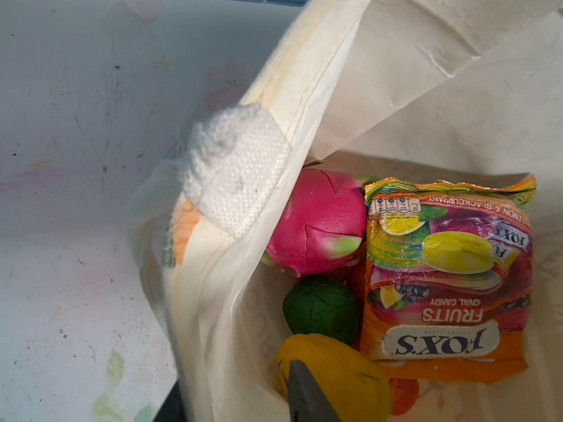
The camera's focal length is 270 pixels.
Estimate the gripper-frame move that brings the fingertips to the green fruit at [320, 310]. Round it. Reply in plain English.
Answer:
Move 0.06 meters to the right, 0.07 meters down and 0.10 meters forward.
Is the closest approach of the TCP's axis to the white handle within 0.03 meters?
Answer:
No.
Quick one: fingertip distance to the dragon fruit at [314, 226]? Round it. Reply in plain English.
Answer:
It's 0.12 meters.
